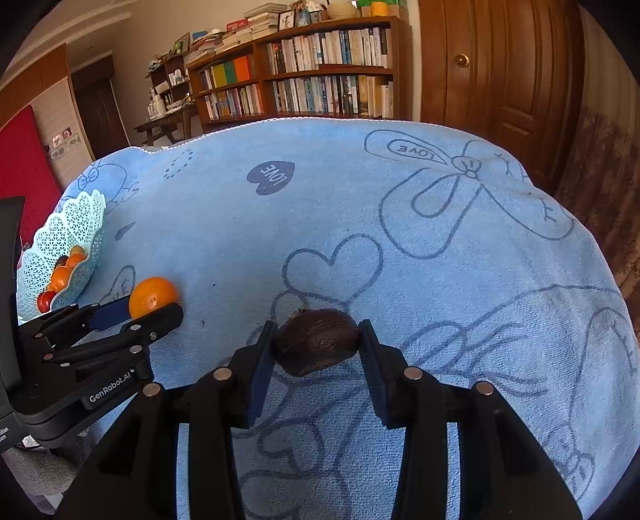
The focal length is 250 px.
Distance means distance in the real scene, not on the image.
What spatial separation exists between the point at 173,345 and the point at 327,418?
0.391ft

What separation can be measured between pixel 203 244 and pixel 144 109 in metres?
4.227

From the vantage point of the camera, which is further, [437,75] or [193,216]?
[437,75]

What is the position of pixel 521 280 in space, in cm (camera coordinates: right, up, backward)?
(16.6, -1.4, -14.9)

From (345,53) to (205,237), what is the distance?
1194mm

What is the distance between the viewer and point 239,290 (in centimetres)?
17.8

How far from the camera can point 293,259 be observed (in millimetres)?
192

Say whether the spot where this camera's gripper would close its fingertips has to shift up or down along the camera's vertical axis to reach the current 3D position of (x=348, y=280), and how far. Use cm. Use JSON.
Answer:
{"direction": "up", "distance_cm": 2.5}

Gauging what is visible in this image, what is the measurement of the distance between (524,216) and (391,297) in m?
0.191

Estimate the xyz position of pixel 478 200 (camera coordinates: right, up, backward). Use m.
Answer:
(0.170, 0.067, -0.214)

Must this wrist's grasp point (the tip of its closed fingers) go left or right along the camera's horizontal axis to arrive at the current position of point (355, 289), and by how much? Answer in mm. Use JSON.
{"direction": "right", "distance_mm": 25}

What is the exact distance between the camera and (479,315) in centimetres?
14.1

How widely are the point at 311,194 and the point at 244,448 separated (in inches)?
9.03

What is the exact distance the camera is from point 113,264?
21.5cm

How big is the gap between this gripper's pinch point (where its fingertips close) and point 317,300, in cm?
3.9

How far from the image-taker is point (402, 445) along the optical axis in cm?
9.8

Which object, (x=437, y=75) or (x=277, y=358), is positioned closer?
(x=277, y=358)

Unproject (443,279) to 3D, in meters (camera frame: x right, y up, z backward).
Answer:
(0.092, -0.011, -0.164)

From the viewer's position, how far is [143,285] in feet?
0.494

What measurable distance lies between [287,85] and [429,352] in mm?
1509

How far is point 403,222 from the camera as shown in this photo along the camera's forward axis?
0.205 meters

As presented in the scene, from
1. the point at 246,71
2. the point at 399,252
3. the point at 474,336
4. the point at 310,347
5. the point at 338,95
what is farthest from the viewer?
the point at 246,71

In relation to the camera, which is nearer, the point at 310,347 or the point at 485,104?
the point at 310,347

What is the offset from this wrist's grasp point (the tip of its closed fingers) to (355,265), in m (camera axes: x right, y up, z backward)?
(0.027, 0.035, -0.052)

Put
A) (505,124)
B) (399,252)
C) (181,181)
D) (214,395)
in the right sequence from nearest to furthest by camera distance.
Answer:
(214,395), (399,252), (181,181), (505,124)

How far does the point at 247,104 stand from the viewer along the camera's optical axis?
139.5 cm

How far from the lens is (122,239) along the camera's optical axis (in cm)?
24.4
